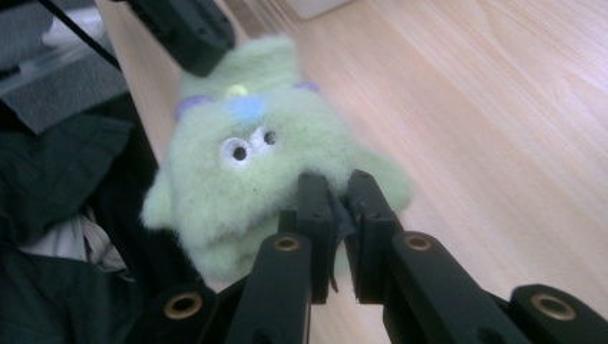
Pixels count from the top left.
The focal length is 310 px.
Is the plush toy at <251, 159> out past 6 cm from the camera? yes
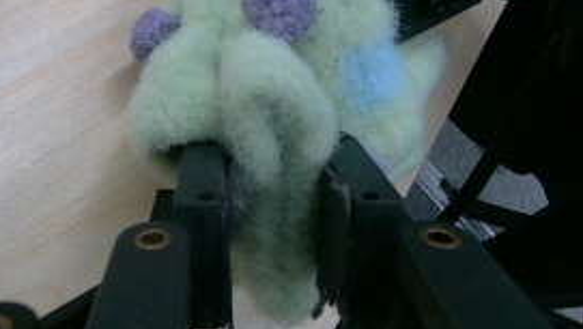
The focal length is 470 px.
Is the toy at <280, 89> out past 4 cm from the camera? yes
